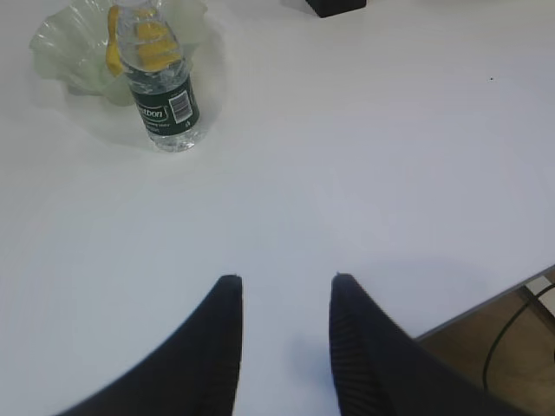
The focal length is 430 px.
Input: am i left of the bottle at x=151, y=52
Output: No
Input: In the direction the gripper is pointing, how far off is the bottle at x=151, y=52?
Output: 29.1 cm
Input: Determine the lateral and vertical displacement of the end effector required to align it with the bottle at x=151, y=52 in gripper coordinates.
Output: Left 11.4 cm; up 5.4 cm
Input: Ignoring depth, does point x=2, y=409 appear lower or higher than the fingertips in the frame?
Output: Lower
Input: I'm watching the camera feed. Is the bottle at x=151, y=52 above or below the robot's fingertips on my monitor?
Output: Above
